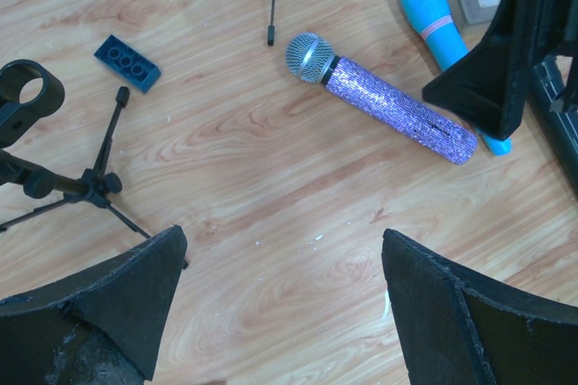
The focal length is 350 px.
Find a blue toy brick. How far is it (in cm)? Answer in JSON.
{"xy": [128, 61], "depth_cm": 39.1}
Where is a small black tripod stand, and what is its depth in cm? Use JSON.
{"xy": [11, 105], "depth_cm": 19.6}
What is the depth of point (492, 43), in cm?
20.5
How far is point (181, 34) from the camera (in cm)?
41.3
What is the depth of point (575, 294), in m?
0.41
